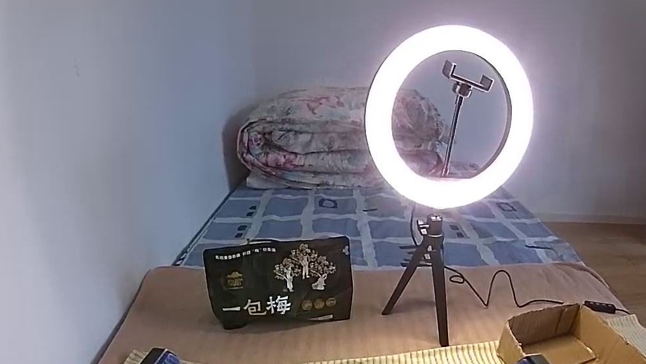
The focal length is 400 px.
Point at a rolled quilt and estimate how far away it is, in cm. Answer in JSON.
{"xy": [305, 135], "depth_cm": 130.0}
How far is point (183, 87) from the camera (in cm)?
90.0
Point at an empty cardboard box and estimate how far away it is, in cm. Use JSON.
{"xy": [589, 361], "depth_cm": 53.1}
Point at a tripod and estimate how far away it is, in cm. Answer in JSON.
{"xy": [435, 248], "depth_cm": 60.6}
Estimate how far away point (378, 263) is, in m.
0.89
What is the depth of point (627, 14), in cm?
146.1
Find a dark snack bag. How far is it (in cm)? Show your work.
Pixel: (279, 280)
Edges: (207, 288), (352, 275)
Span in pixels = √((352 - 207)² + (288 - 275)²) = 146 px
True span ≈ 23.4 cm
Distance from the camera = focal length × true span / span in pixels = 400 × 23.4 / 146 = 64.1 cm
